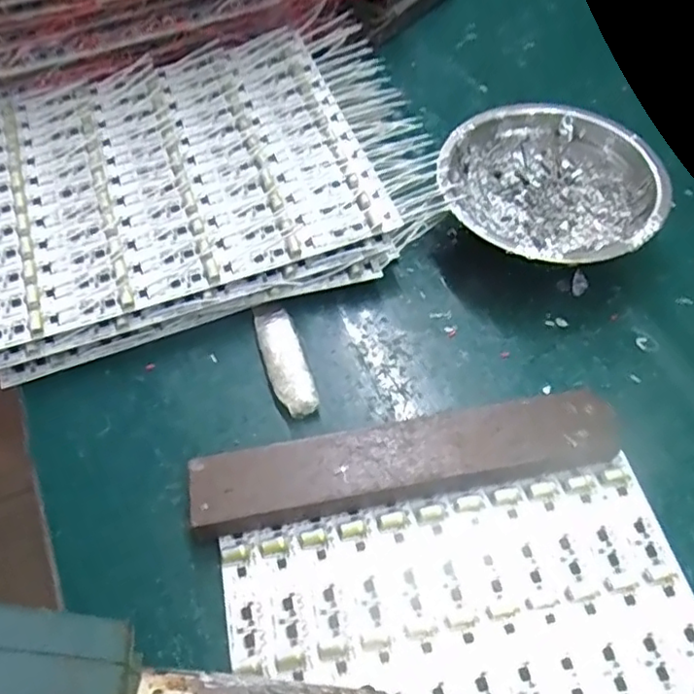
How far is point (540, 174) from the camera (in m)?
0.360
